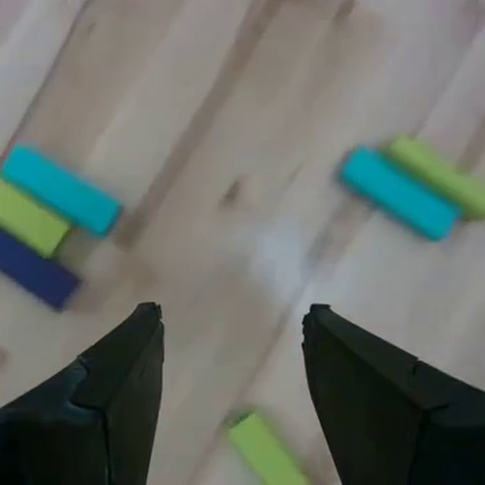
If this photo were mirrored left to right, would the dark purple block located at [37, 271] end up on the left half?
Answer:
No.
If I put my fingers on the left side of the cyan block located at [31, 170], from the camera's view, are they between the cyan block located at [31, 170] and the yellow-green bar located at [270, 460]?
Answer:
No.
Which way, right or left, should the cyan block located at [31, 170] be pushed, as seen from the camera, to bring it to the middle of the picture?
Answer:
Right.
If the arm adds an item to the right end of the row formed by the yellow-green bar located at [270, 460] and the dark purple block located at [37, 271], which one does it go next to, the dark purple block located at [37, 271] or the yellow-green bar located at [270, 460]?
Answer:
The yellow-green bar.
